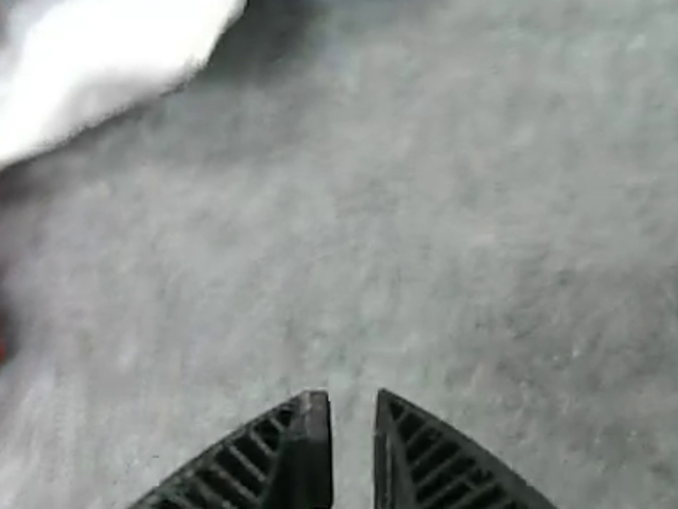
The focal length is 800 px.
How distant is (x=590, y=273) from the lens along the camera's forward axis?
0.659ft

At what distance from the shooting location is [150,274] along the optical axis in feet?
0.692

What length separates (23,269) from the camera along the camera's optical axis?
0.215 meters

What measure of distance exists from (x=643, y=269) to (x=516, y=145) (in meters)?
0.045

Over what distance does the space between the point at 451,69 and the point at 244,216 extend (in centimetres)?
6.8

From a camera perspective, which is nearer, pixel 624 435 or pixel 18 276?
pixel 624 435

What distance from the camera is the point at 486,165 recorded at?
0.210m

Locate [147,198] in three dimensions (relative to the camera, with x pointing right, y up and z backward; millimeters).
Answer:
(-51, 15, -216)

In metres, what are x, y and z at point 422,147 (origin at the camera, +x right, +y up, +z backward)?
(0.022, 0.028, -0.213)

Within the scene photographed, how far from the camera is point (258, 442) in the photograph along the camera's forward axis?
0.387 feet

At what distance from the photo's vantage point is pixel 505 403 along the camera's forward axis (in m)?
0.195

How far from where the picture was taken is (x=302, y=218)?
0.211 metres

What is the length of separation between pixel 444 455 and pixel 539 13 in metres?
0.145

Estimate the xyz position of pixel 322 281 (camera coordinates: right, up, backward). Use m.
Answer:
(-0.004, -0.007, -0.206)

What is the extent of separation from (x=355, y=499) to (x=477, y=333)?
5.0cm

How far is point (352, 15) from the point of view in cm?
22.4

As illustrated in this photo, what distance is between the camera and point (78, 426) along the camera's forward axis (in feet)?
0.666

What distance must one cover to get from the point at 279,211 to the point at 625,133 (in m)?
0.093

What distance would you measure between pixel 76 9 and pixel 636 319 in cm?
15.6

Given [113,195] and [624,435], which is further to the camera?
[113,195]
